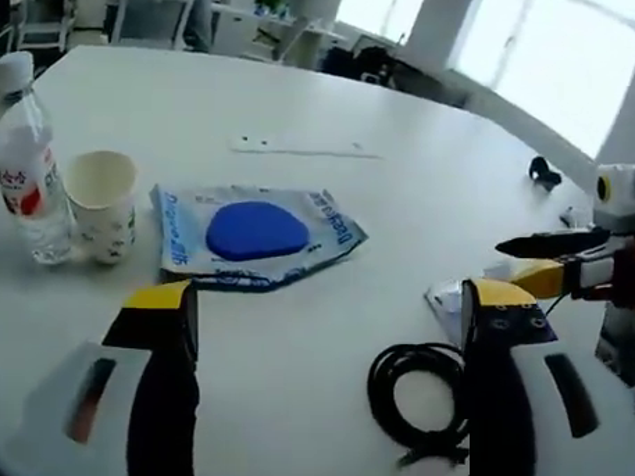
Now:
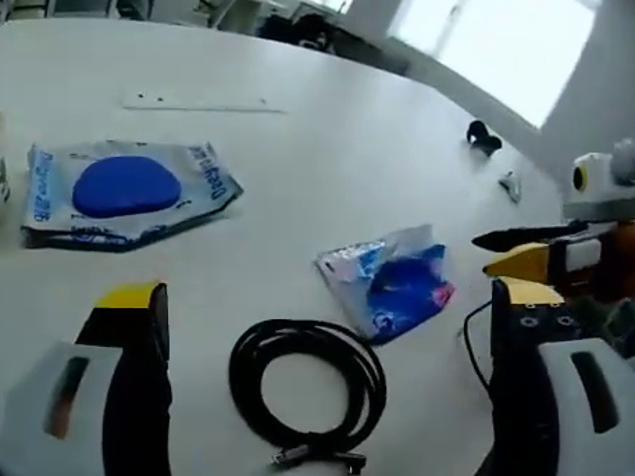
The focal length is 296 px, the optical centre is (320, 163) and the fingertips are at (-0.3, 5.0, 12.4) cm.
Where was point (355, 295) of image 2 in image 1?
[457, 323]
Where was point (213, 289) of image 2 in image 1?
[349, 321]
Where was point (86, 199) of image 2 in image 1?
[222, 243]
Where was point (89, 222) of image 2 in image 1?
[230, 266]
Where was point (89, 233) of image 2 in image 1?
[233, 276]
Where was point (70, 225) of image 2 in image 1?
[213, 268]
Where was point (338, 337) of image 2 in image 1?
[449, 357]
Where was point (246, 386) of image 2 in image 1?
[383, 398]
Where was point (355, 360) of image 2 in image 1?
[457, 374]
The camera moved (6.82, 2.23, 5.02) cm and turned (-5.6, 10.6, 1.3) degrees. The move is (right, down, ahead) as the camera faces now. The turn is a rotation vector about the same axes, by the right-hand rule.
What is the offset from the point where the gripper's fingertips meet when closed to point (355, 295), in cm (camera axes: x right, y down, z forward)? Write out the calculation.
Match in image 1: (457, 323)
Lens distortion: too large to triangulate
Depth ≈ 23.7 cm
Right of the camera ≈ 3.0 cm
Down from the camera ≈ 11.5 cm
From the fingertips = (right, down, depth) − fingertips = (3.0, 11.5, 23.7) − (-0.3, 5.0, 12.4) = (3.3, 6.5, 11.3) cm
Between the fingers? no
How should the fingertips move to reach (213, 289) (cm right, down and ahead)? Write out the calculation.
Match in image 1: (349, 321)
Lens distortion: too large to triangulate
Depth ≈ 20.8 cm
Right of the camera ≈ -8.5 cm
Down from the camera ≈ 10.0 cm
From the fingertips = (right, down, depth) − fingertips = (-8.5, 10.0, 20.8) − (-0.3, 5.0, 12.4) = (-8.2, 5.0, 8.4) cm
Between the fingers? no
